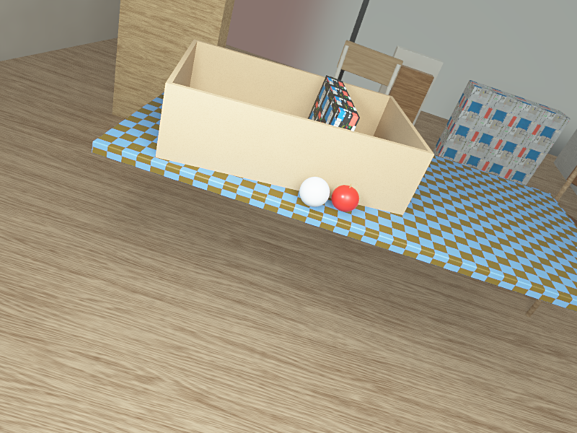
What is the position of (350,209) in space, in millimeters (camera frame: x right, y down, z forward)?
(138, -15, 979)

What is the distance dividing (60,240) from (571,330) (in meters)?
2.665

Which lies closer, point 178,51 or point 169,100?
point 169,100

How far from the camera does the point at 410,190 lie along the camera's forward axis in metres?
1.035

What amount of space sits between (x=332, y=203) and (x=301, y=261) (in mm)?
1265

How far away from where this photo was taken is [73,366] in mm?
1425

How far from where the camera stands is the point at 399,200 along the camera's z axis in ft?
3.446

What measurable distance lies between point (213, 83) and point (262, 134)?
0.416 meters

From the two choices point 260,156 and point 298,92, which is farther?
point 298,92

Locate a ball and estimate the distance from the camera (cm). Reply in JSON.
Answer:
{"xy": [314, 192], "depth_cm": 93.6}

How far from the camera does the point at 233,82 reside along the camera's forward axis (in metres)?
1.265

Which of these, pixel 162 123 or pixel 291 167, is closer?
pixel 162 123

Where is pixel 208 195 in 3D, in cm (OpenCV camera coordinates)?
(-45.6, -12.2, 249.5)

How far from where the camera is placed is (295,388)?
160.1cm

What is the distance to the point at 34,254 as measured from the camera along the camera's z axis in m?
1.768

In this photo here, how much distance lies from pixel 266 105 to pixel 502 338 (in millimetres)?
1722

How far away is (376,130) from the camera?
1.359 metres

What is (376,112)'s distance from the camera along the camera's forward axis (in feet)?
4.373
